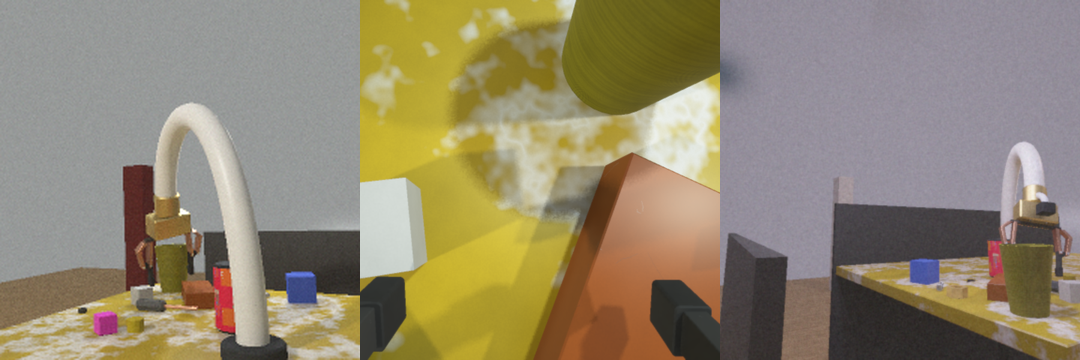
1. Is it the box at <636, 250> or pixel <520, 163> that's closer to the camera?
box at <636, 250>
2. Next, the distance between the box at <636, 250> and the block at <365, 229>. In mm, please. A rough figure will do.
112
3. Please estimate how far pixel <628, 43> lies from pixel <655, 353>. In mm, please. A rough figure will do.
124
4. So how far away from us is pixel <586, 13> in this picture? In mm, please. A rough figure will do.
132
5. Give an estimate of the distance between pixel <695, 106> and pixel <586, 13>. In mm, please. A rough figure will do.
104
